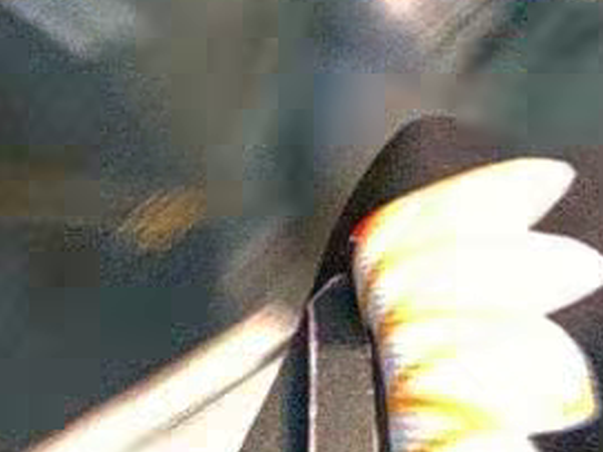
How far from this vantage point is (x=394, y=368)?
8.1 cm

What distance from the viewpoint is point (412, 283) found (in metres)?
0.09

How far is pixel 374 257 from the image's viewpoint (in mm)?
91

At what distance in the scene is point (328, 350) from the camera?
0.08m

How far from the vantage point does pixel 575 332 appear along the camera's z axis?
8.3 cm

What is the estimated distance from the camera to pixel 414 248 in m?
0.09

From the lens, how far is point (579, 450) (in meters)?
0.07

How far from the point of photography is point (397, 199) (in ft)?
0.32

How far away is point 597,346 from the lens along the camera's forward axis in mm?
82
